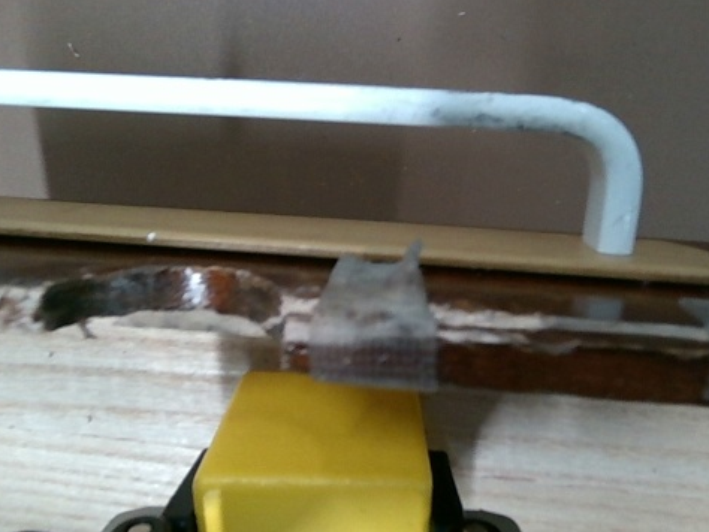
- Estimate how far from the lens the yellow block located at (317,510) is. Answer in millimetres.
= 116
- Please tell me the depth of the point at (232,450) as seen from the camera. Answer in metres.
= 0.123
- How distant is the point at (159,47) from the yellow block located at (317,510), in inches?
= 8.9
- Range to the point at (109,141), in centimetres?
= 28.2
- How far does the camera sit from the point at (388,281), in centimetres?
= 10.0
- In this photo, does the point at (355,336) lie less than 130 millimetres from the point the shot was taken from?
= Yep
